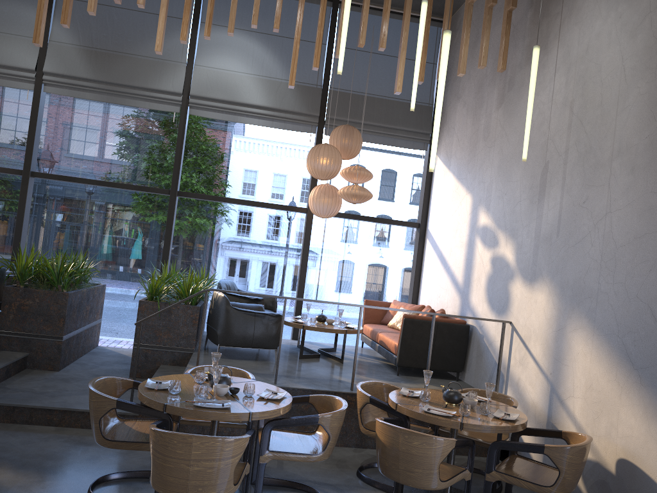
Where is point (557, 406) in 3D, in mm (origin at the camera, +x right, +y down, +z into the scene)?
(1979, 1376, 4909)

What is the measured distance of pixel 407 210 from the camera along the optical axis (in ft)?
87.7

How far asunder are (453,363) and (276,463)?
2761 mm

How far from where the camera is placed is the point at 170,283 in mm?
7376

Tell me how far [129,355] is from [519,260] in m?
5.27

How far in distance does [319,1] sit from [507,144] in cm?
415

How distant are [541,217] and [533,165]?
0.62 metres

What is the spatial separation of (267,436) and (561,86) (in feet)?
13.8

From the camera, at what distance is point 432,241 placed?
342 inches

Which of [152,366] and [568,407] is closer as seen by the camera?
[568,407]

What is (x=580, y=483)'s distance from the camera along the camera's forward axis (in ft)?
14.7

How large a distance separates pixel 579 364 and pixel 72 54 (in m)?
7.77

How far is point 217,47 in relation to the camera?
8.60 m

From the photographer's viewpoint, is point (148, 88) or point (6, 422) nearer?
point (6, 422)

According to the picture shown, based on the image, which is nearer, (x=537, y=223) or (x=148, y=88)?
(x=537, y=223)

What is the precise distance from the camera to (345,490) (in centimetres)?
451

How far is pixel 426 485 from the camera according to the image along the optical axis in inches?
146

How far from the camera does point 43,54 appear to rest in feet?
26.9

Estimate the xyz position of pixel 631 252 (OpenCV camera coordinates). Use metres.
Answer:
(2.25, 0.05, 4.23)

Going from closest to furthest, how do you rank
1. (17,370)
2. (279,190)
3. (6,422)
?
(6,422), (17,370), (279,190)

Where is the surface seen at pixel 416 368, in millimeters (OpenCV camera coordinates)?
(1150, 1594, 7420)

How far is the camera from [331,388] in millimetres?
5663

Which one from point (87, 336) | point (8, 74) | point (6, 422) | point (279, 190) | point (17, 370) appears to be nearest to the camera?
point (6, 422)
